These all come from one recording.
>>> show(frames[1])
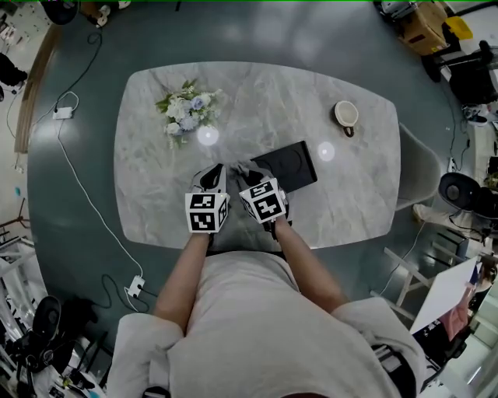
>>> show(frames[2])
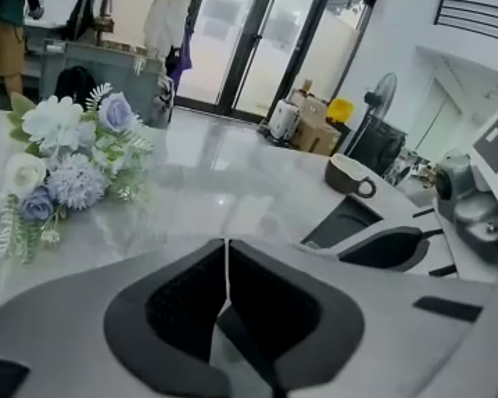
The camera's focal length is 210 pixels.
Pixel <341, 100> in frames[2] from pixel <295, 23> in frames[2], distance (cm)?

roughly 129 cm

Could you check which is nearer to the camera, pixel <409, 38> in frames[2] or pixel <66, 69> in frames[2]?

pixel <66, 69> in frames[2]

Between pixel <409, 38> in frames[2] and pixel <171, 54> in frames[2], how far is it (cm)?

roughly 371 cm

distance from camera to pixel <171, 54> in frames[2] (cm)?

roughly 162 cm

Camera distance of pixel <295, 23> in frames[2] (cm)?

roughly 207 cm

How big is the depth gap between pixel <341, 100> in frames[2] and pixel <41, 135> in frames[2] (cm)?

roughly 260 cm

